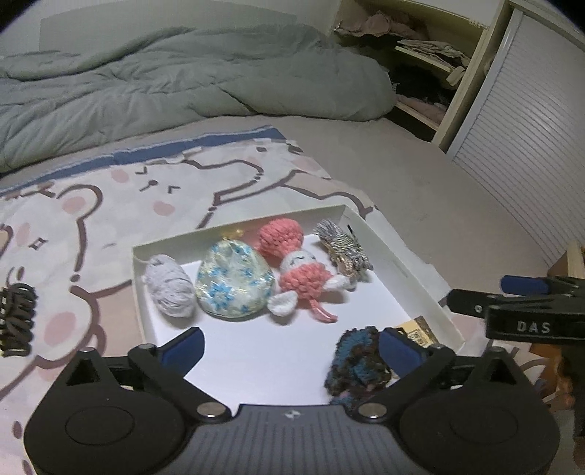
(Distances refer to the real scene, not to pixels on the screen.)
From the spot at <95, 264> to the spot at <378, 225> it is 44 centimeters.
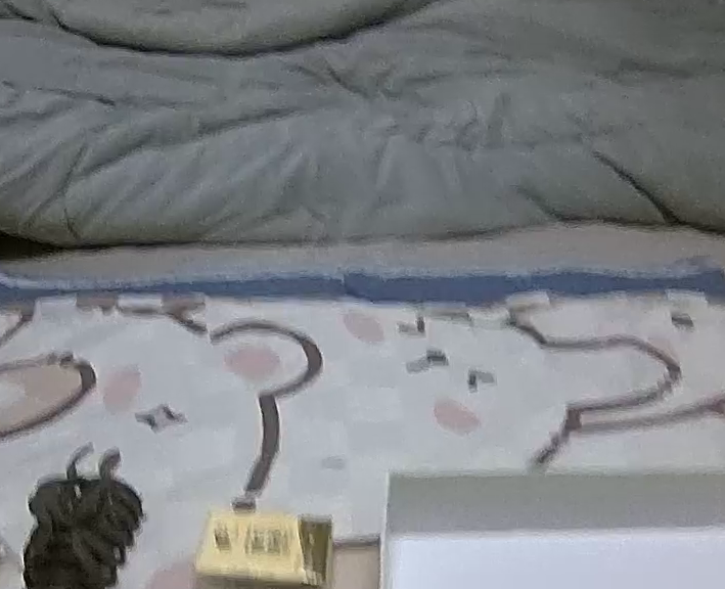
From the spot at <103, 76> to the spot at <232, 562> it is 74 centimeters.
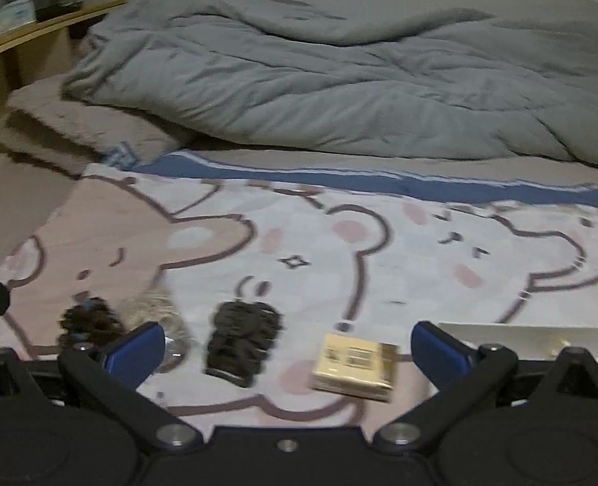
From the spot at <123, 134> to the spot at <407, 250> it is 58 centimeters.
